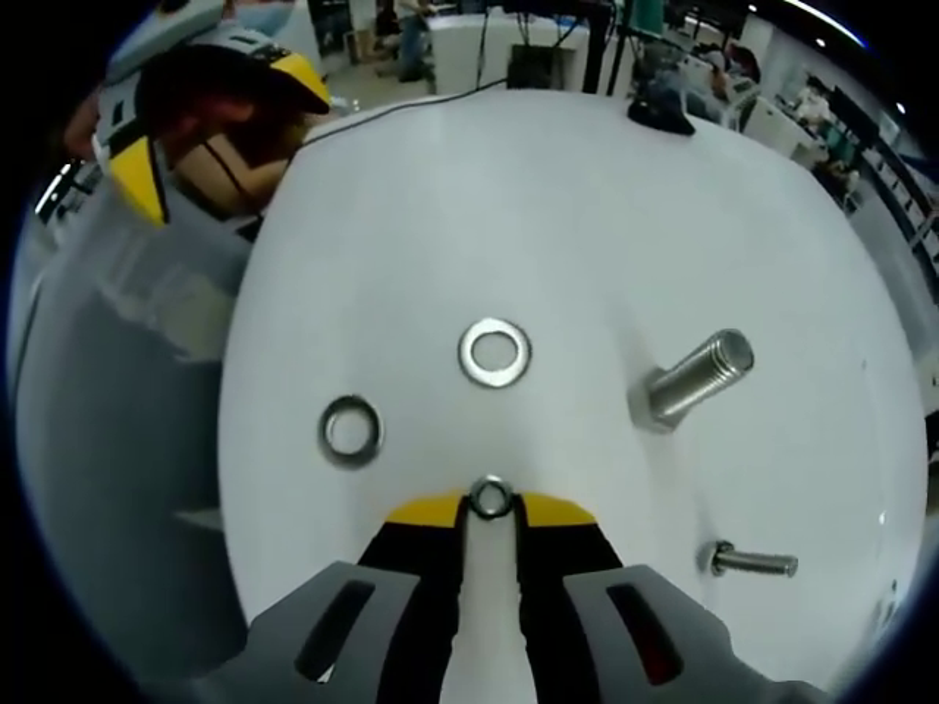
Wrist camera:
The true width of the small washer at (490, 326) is 3.6 cm.
